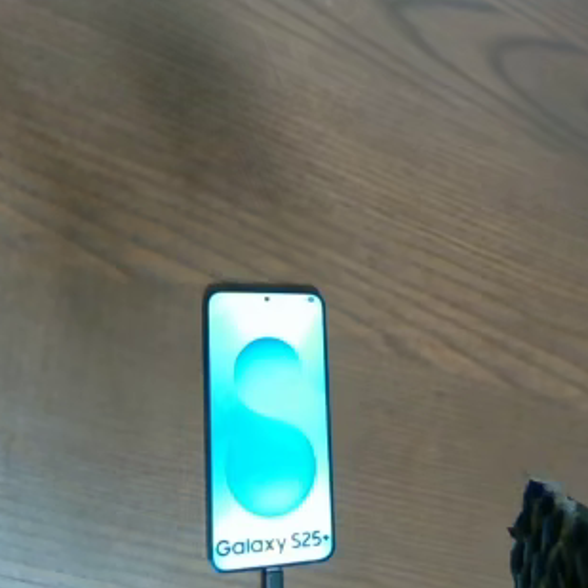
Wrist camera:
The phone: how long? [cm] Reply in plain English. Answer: In the real world, the longest dimension of the phone is about 16.0 cm.
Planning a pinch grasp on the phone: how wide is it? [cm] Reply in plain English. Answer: The estimated width of the phone is 7.3 cm.
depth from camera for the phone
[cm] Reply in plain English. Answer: The distance from the camera to the phone is 36.5 cm.
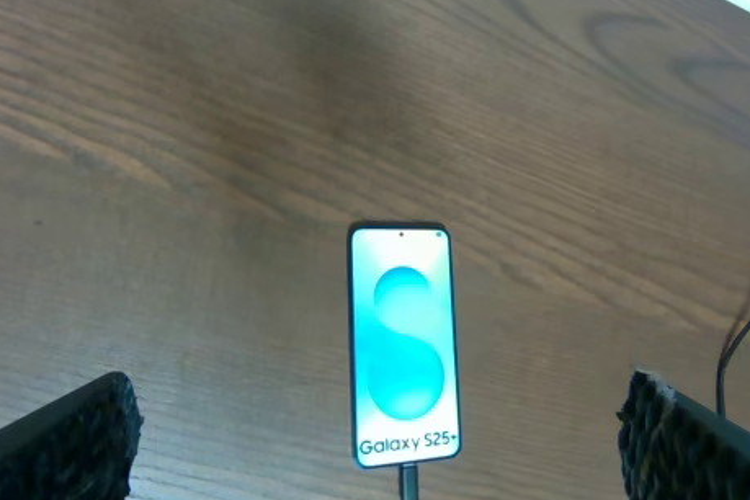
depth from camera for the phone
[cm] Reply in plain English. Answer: The distance from the camera to the phone is 36.7 cm.
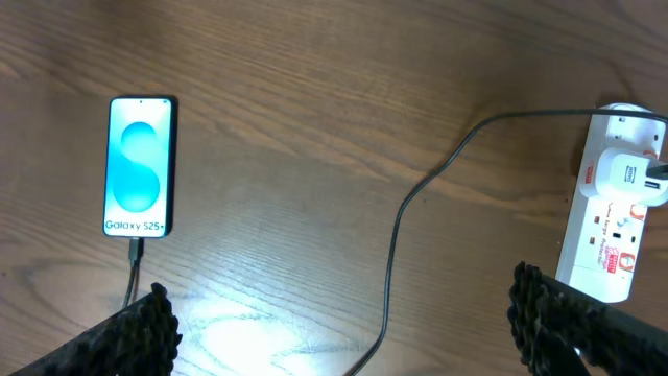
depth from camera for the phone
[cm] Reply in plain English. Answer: The distance from the camera to the phone is 37.8 cm.
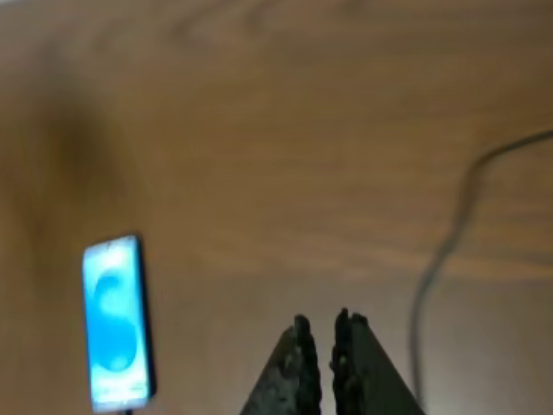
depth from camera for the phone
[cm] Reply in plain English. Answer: The distance from the camera to the phone is 49.4 cm.
